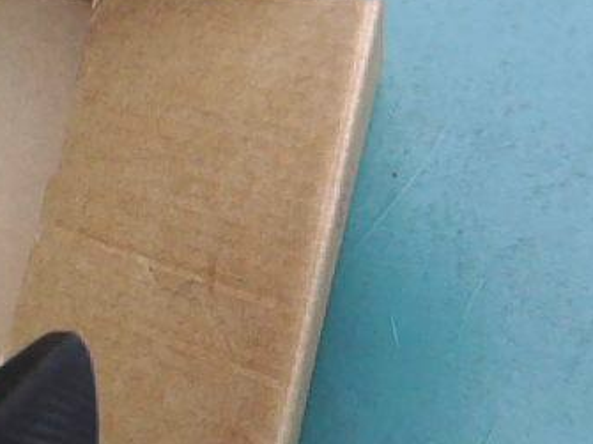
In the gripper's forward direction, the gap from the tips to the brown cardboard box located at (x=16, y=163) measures 19 centimetres.
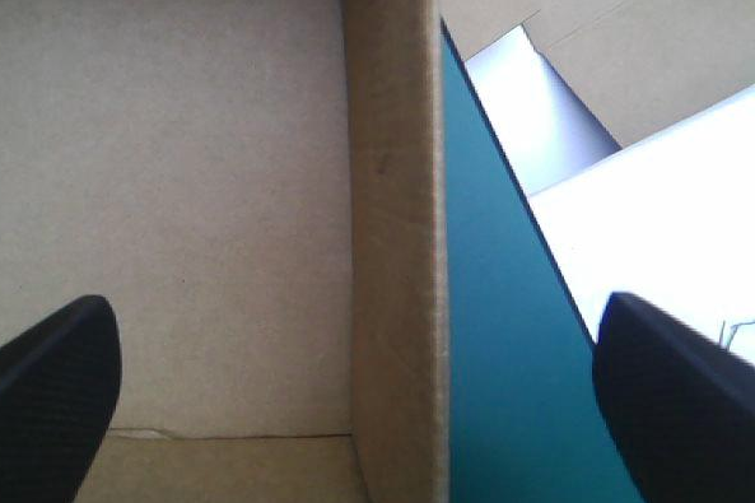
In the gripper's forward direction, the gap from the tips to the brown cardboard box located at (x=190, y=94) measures 13 centimetres.
